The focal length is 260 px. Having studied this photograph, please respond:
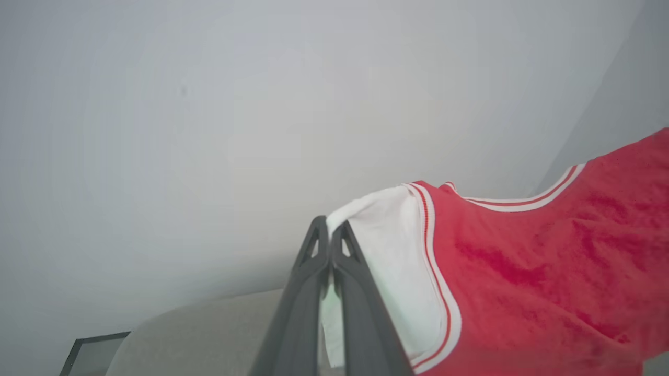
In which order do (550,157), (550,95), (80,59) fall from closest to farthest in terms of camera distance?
(80,59) → (550,95) → (550,157)

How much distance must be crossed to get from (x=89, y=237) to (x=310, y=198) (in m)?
0.436

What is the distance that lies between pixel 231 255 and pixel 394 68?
1.692 feet

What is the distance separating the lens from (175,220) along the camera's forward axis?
512 millimetres

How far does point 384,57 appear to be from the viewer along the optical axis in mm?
374

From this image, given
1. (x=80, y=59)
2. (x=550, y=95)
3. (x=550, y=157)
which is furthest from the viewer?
(x=550, y=157)

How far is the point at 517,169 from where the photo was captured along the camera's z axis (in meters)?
0.550

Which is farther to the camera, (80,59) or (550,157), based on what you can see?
(550,157)

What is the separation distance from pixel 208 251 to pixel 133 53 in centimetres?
41.3

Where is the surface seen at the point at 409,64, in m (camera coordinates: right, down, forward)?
(0.115, -0.176, 0.385)

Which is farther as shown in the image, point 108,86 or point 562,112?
point 562,112

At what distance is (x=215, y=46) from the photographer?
1.106ft

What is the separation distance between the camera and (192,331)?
0.417 metres

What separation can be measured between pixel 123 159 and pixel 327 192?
1.177ft

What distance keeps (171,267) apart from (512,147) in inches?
30.24

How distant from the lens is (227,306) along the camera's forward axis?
17.94 inches

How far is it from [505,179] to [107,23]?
73.5 centimetres

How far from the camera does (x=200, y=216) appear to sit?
515 mm

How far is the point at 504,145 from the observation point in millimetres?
503

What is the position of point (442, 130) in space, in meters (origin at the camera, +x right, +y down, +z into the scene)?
(0.199, -0.093, 0.465)

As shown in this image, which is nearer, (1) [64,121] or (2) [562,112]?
(1) [64,121]

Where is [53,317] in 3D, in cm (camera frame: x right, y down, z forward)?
(-57.3, 28.0, 48.9)

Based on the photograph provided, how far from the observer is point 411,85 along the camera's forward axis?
40.6cm
